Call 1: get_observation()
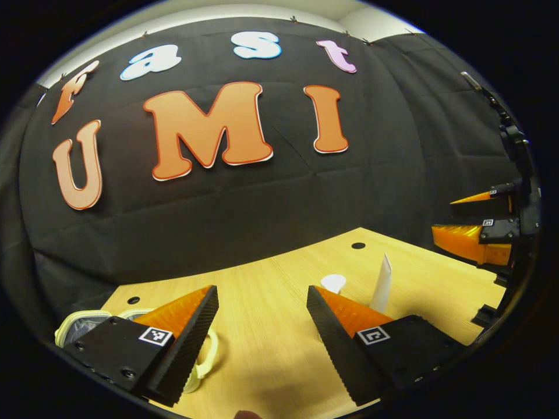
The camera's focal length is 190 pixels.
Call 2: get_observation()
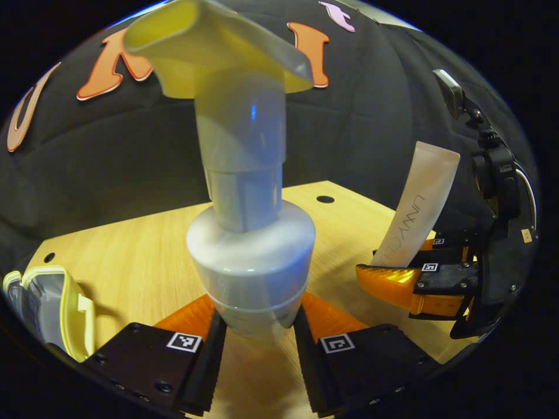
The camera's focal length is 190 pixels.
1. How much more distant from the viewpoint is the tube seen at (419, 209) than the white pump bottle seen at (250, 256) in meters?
0.076 m
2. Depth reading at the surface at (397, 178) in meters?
0.920 m
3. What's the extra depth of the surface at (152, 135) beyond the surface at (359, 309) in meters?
0.114 m
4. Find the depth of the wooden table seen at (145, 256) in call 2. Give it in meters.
0.308 m
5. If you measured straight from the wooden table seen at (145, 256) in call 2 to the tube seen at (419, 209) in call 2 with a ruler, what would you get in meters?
0.460 m
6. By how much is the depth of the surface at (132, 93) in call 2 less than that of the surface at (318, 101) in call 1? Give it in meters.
0.362 m
